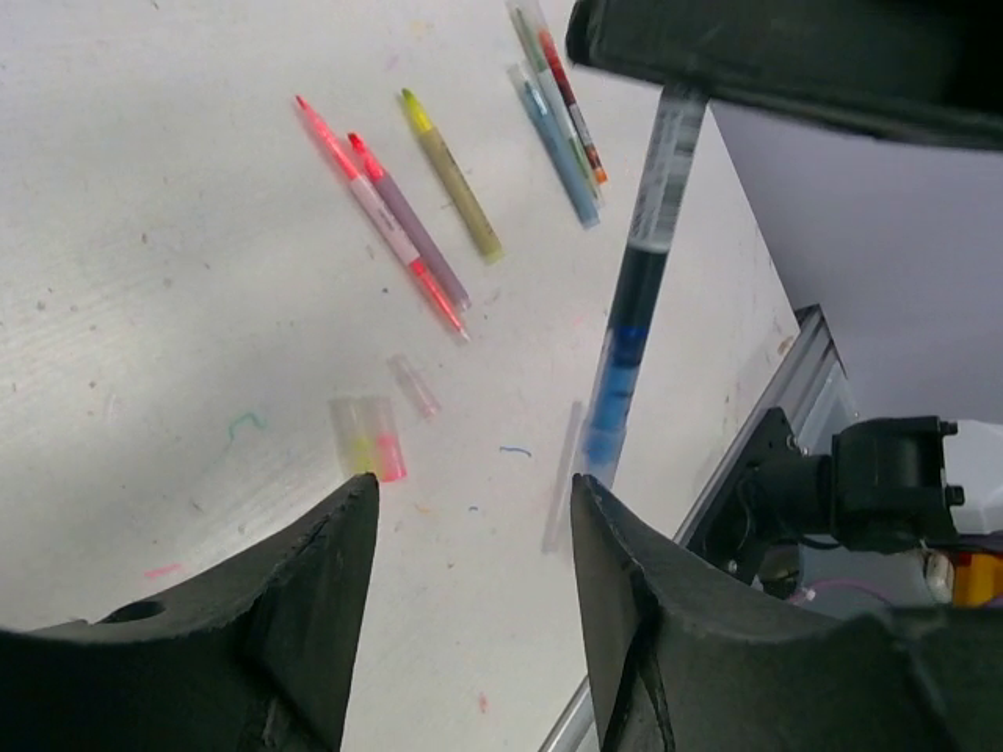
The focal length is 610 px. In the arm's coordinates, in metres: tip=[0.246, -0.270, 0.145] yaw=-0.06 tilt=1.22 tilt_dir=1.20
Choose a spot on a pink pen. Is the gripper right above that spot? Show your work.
Pink pen: at (361, 187)
Spot straight below the gripper: (267, 507)
Error right in the image ~ 0.026 m
Error up in the image ~ 0.156 m
Image right, in the arm's axes = (cos(yaw), sin(yaw)) = (cos(-0.06), sin(-0.06)) = (0.998, -0.060)
Image up, in the arm's axes = (-sin(yaw), cos(yaw)) = (0.060, 0.998)
Move = error right * image right + error up * image up = 0.026 * (0.998, -0.060) + 0.156 * (0.060, 0.998) = (0.035, 0.154) m
Target = tip + move = (0.246, -0.270) + (0.035, 0.154) = (0.281, -0.116) m
Distance to move = sqrt(0.035**2 + 0.154**2) = 0.158 m
Lined up (within 0.02 m)? 0.158 >= 0.02, so no
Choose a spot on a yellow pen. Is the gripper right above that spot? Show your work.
Yellow pen: at (436, 152)
Spot straight below the gripper: (267, 507)
Error right in the image ~ 0.069 m
Error up in the image ~ 0.197 m
Image right, in the arm's axes = (cos(yaw), sin(yaw)) = (cos(-0.06), sin(-0.06)) = (0.998, -0.060)
Image up, in the arm's axes = (-sin(yaw), cos(yaw)) = (0.060, 0.998)
Move = error right * image right + error up * image up = 0.069 * (0.998, -0.060) + 0.197 * (0.060, 0.998) = (0.081, 0.192) m
Target = tip + move = (0.246, -0.270) + (0.081, 0.192) = (0.327, -0.078) m
Distance to move = sqrt(0.081**2 + 0.192**2) = 0.208 m
Lined up (within 0.02 m)? 0.208 >= 0.02, so no
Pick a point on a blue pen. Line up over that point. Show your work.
Blue pen: at (558, 149)
Spot straight below the gripper: (267, 507)
Error right in the image ~ 0.168 m
Error up in the image ~ 0.246 m
Image right, in the arm's axes = (cos(yaw), sin(yaw)) = (cos(-0.06), sin(-0.06)) = (0.998, -0.060)
Image up, in the arm's axes = (-sin(yaw), cos(yaw)) = (0.060, 0.998)
Move = error right * image right + error up * image up = 0.168 * (0.998, -0.060) + 0.246 * (0.060, 0.998) = (0.182, 0.235) m
Target = tip + move = (0.246, -0.270) + (0.182, 0.235) = (0.428, -0.035) m
Distance to move = sqrt(0.182**2 + 0.235**2) = 0.297 m
Lined up to begin with (within 0.02 m)? 0.297 >= 0.02, so no
